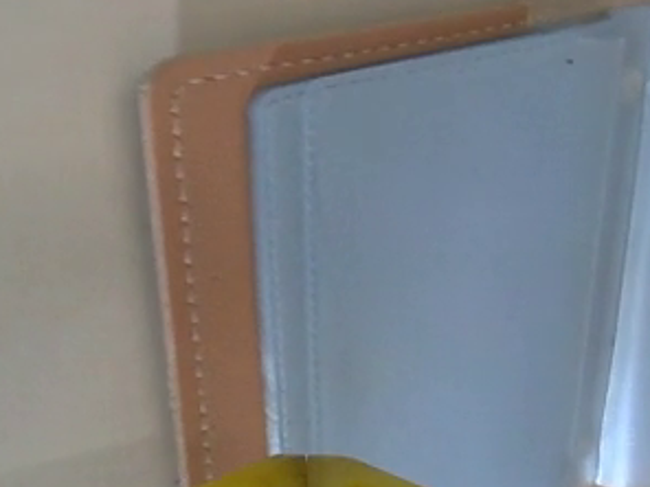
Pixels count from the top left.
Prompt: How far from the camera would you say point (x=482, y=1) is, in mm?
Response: 124

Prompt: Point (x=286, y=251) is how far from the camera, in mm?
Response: 115

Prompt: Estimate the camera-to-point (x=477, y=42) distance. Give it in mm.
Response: 118

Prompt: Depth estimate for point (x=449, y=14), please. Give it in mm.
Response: 121

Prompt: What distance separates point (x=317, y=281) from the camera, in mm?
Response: 119

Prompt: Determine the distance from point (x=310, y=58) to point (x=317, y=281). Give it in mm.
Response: 30

